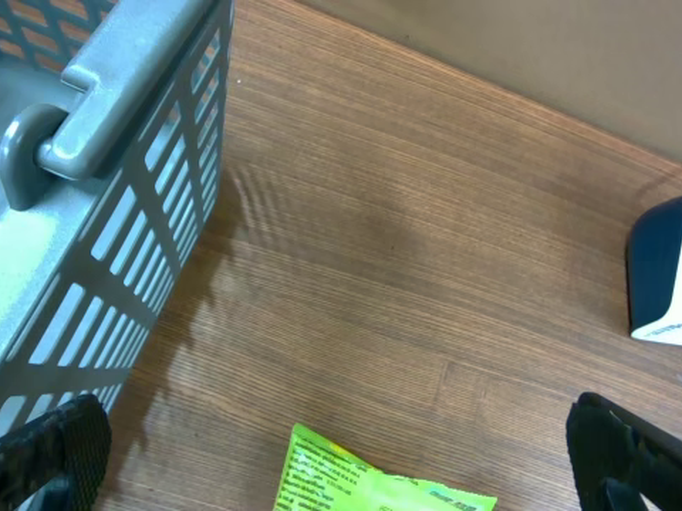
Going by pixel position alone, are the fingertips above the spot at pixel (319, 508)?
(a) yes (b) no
(a) yes
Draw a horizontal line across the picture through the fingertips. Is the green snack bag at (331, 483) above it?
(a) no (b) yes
(a) no
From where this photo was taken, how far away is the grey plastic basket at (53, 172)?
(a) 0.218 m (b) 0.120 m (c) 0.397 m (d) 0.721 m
(b) 0.120 m
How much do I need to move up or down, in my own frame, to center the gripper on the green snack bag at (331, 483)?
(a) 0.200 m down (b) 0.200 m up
(a) 0.200 m down
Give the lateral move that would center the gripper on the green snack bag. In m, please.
0.007 m to the left
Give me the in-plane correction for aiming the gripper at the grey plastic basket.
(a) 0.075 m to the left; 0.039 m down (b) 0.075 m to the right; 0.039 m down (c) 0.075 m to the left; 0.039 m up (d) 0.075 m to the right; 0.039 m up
(c) 0.075 m to the left; 0.039 m up
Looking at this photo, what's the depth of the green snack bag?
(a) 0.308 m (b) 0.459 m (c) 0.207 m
(a) 0.308 m
